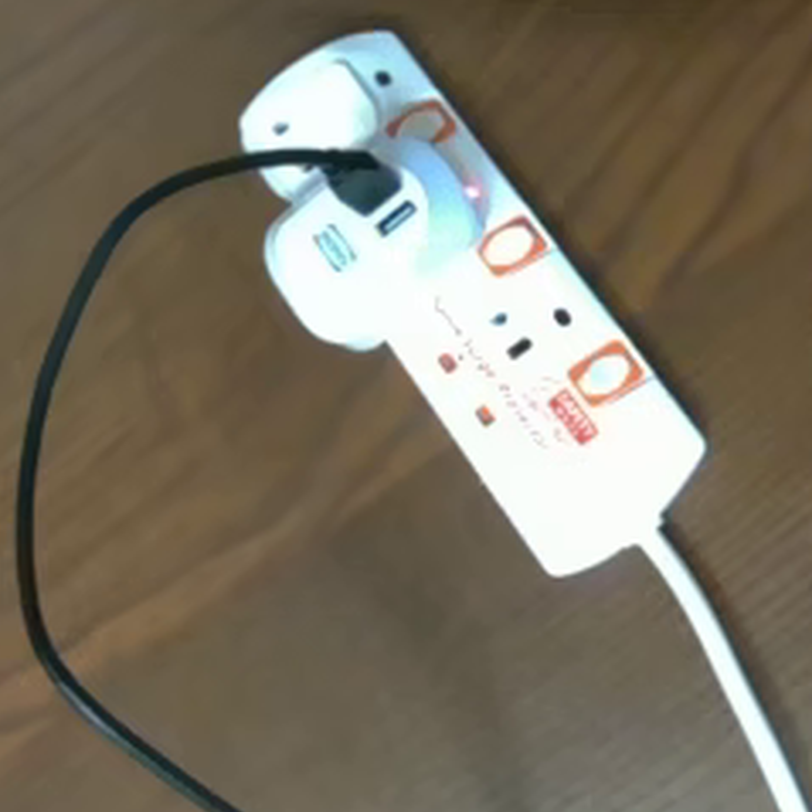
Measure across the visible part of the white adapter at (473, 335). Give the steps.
Actual size ≈ 20.6 cm
Endpoints: (272, 80), (636, 542)
Size in pixels = √((636 - 272)² + (542 - 80)²) = 588 px
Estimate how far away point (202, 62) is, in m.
0.440
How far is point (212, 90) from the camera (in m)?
0.437
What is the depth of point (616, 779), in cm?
36.4
